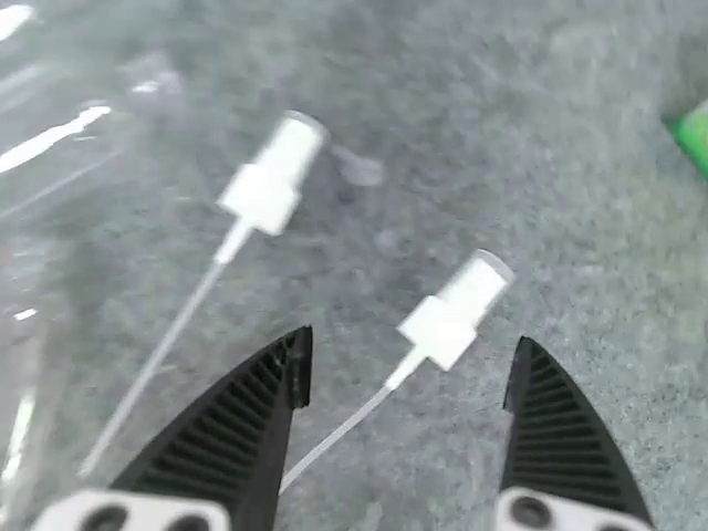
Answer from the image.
The photo places pixel (250, 187) at a depth of 19.3 centimeters.
Pixel (386, 97) sits 20.1 centimeters from the camera.
Pixel (34, 510) lies at roughly 19.6 centimeters from the camera.
The camera depth at pixel (180, 323) is 19.7 centimeters.
Seen from the camera, pixel (644, 153) lies at a depth of 19.8 centimeters.
Pixel (490, 25) sits 20.1 centimeters from the camera.
